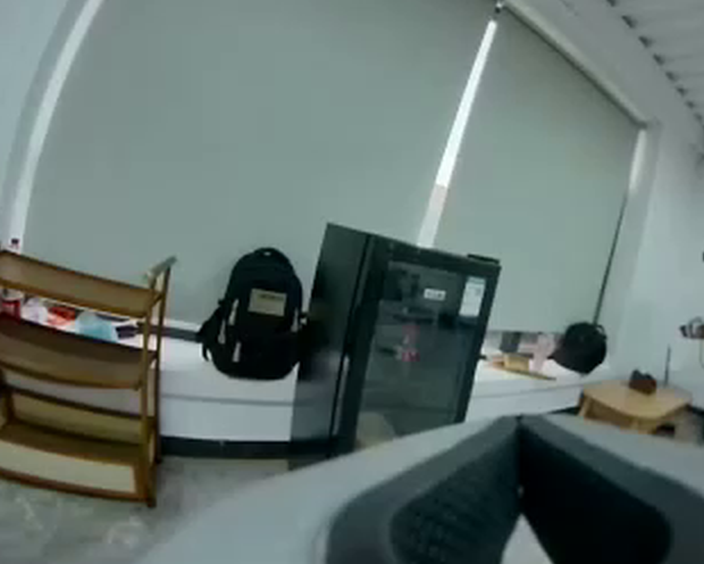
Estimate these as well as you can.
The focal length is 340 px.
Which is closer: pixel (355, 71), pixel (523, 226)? pixel (355, 71)
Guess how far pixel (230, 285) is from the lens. 1.39 m
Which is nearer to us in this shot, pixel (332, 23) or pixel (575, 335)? pixel (332, 23)
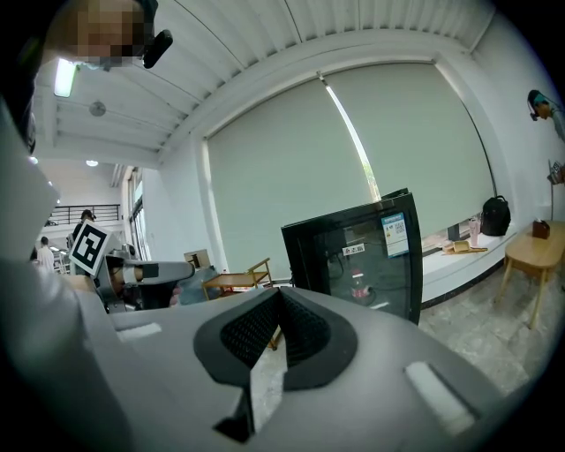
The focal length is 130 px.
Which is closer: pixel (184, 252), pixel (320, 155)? pixel (320, 155)
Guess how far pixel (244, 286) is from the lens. 0.95 m
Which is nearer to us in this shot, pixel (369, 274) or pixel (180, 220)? pixel (369, 274)
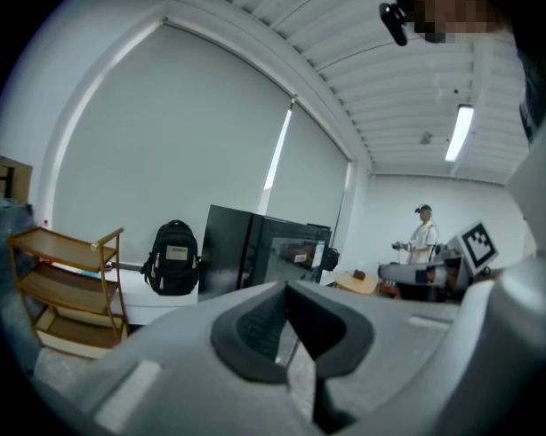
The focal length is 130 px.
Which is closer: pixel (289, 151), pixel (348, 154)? pixel (289, 151)
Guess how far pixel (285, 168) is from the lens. 1.39 m
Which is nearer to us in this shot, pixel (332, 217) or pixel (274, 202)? pixel (274, 202)
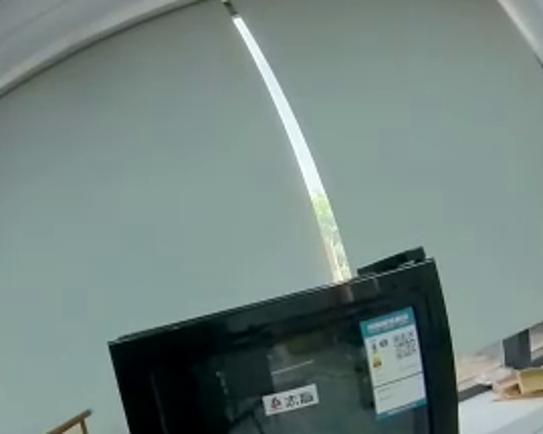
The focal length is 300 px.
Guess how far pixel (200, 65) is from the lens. 1.40 m
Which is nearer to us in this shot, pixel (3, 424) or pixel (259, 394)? pixel (259, 394)
